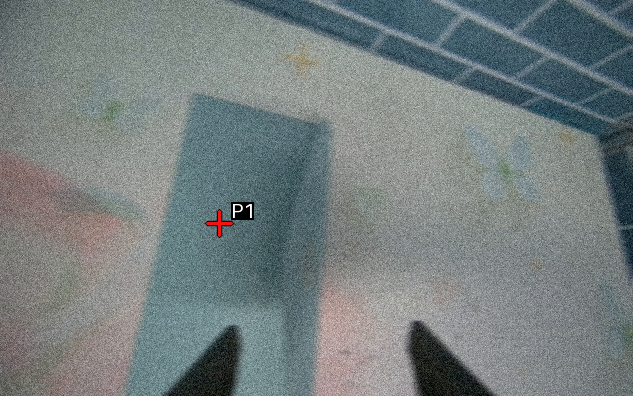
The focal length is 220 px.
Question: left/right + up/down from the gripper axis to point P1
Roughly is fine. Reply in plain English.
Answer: 0.07 metres to the left and 0.01 metres up, then it's aligned.

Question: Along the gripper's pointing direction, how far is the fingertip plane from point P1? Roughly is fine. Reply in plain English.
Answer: About 0.08 metres.

